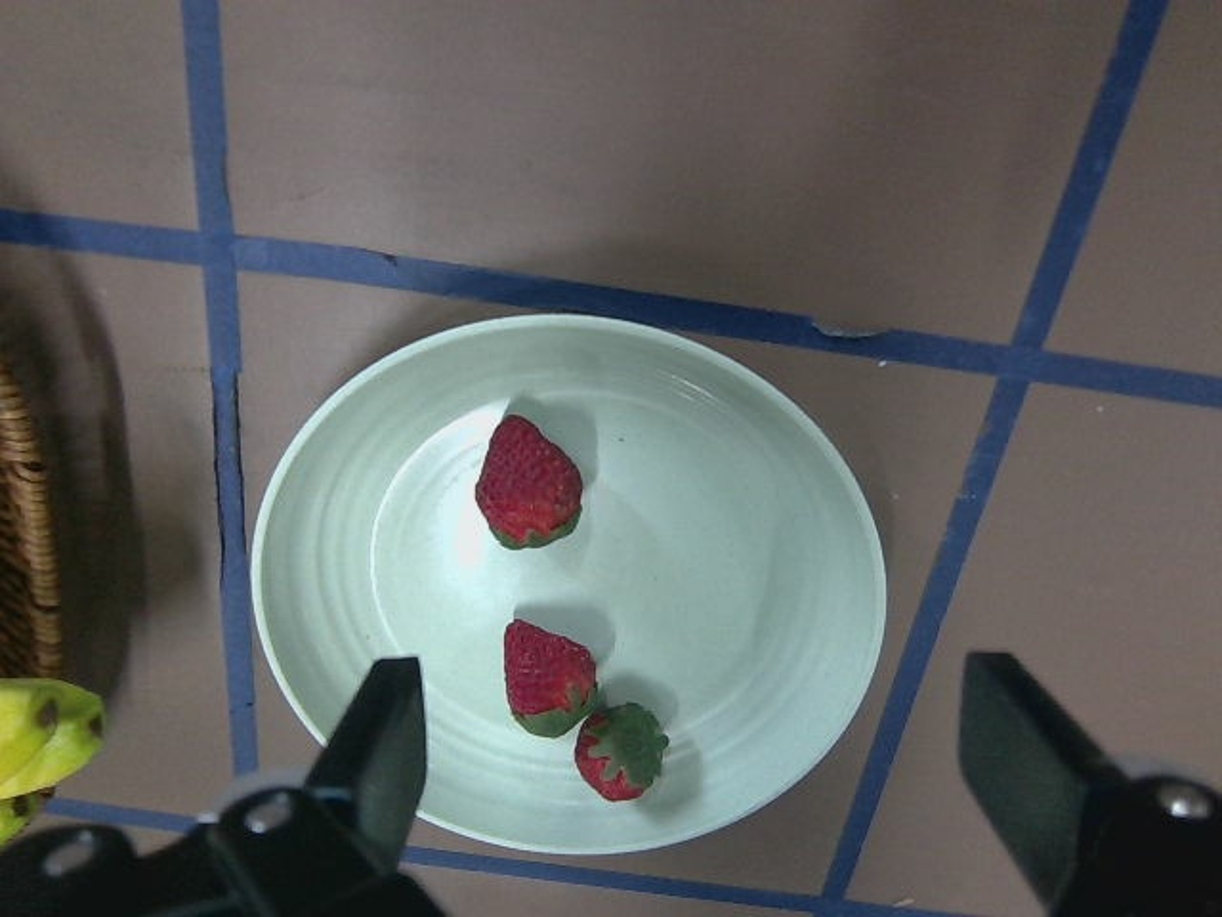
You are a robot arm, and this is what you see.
Claim one: the plate at x=718, y=581 is longer than the small red strawberry at x=621, y=740. Claim two: the plate at x=718, y=581 is shorter than the small red strawberry at x=621, y=740. Which one can be accepted, claim two or claim one?
(A) claim two
(B) claim one
(B) claim one

If the plate at x=718, y=581 and the small red strawberry at x=621, y=740 were each packed in a box cut exactly to size, which box would the small red strawberry at x=621, y=740 go into, the bigger box or the smaller box?
(A) the bigger box
(B) the smaller box
(B) the smaller box

